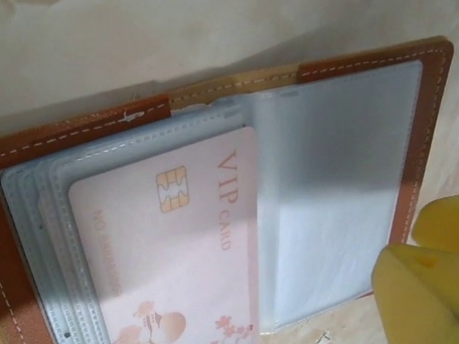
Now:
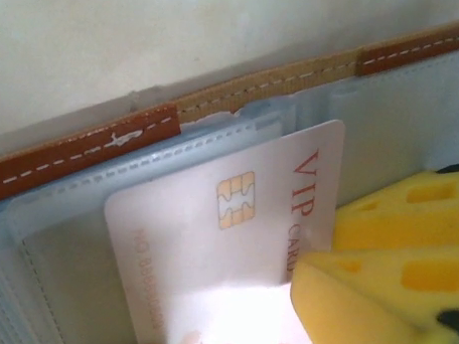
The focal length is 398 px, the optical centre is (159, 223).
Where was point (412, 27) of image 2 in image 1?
[332, 52]
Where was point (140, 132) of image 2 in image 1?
[143, 113]
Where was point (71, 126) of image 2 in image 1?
[94, 105]
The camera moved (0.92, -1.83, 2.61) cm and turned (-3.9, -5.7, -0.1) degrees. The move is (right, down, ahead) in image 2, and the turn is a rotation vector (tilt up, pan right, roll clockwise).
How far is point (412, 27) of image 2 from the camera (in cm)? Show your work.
In image 1: (332, 52)
Lens distortion: small
Without the rotation = (332, 52) rotated by (3.9, 5.7, 0.1) degrees = (389, 9)
Disparity in x = 389 − 412 = -23 px
Pixels from centre = 389 − 159 = 230 px
Depth = (focal length × move right − pixels from centre × move ahead) / disparity = (398 × 0.92 − 230 × 2.61) / (-23) = (366.16 − 600.3) / (-23) = -234.14 / (-23) = 10.2 cm
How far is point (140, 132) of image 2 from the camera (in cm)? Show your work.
In image 1: (143, 113)
Lens distortion: small
Without the rotation = (143, 113) rotated by (3.9, 5.7, 0.1) degrees = (183, 83)
Disparity in y = 83 − 132 = -49 px
Pixels from centre = 83 − 223 = -140 px
Depth = (focal length × move down − pixels from centre × move ahead) / disparity = (398 × (-1.83) − (-140) × 2.61) / (-49) = (-728.34 − (-365.4)) / (-49) = -362.94 / (-49) = 7.4 cm
